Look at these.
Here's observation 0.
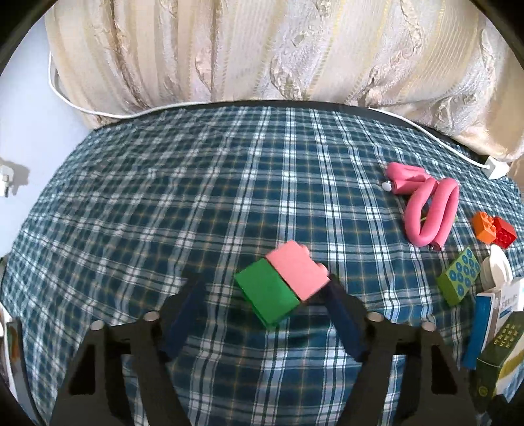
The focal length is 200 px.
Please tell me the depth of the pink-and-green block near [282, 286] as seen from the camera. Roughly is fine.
The distance from the camera to the pink-and-green block near [282, 286] is 0.10 meters.

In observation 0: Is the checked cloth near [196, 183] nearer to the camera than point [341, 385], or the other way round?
Out of point [341, 385] and the checked cloth near [196, 183], closest to the camera is point [341, 385].

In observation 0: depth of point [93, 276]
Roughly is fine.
Point [93, 276] lies at roughly 0.13 meters from the camera.

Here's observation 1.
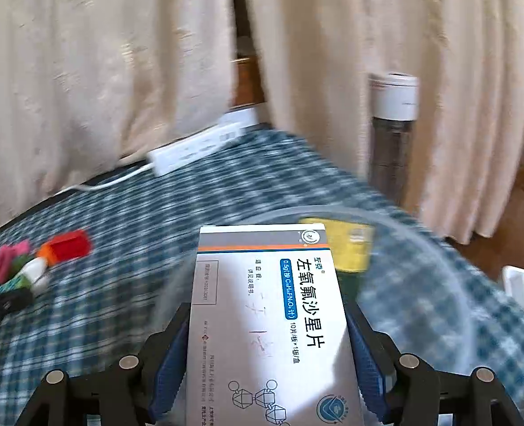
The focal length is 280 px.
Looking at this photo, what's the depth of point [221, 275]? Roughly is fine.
The photo places point [221, 275] at a depth of 0.11 meters.

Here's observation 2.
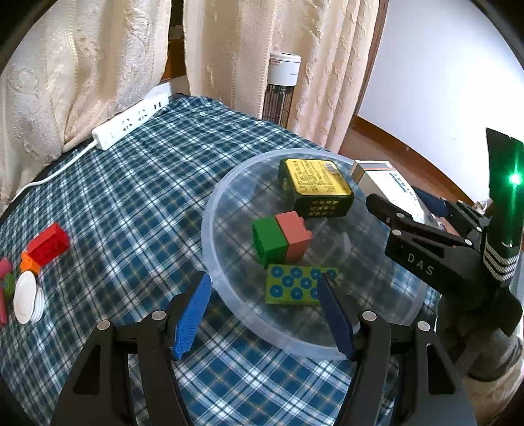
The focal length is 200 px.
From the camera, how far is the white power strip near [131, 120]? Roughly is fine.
The white power strip near [131, 120] appears at a camera distance of 0.29 meters.

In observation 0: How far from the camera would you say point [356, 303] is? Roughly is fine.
The z-distance from the camera to point [356, 303] is 0.08 meters.

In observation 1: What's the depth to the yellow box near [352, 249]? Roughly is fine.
The distance between the lens and the yellow box near [352, 249] is 0.20 meters.

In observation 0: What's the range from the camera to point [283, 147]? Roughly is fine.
In camera coordinates, point [283, 147] has a depth of 0.22 meters.

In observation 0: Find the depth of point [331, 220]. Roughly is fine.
The distance between the lens and point [331, 220] is 0.16 meters.

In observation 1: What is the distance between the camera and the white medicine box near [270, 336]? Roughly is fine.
The camera is separated from the white medicine box near [270, 336] by 0.09 meters.

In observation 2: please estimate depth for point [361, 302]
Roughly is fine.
Seen from the camera, point [361, 302] lies at a depth of 0.16 meters.

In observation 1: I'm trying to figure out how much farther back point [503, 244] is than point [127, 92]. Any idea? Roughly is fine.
The camera's distance to point [503, 244] is greater than its distance to point [127, 92] by 0.63 meters.

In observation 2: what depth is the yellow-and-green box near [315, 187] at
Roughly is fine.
The z-distance from the camera to the yellow-and-green box near [315, 187] is 0.18 meters.

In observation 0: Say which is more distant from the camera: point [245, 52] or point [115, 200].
Of the pair point [245, 52] and point [115, 200], the one farther out is point [245, 52].

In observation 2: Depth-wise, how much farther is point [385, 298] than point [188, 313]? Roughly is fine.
Seen from the camera, point [385, 298] lies further off than point [188, 313] by about 0.08 meters.

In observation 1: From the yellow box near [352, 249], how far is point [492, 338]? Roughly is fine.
distance from the yellow box near [352, 249] to point [492, 338] is roughly 0.14 meters

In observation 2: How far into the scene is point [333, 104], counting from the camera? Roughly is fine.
The depth of point [333, 104] is 0.97 meters.

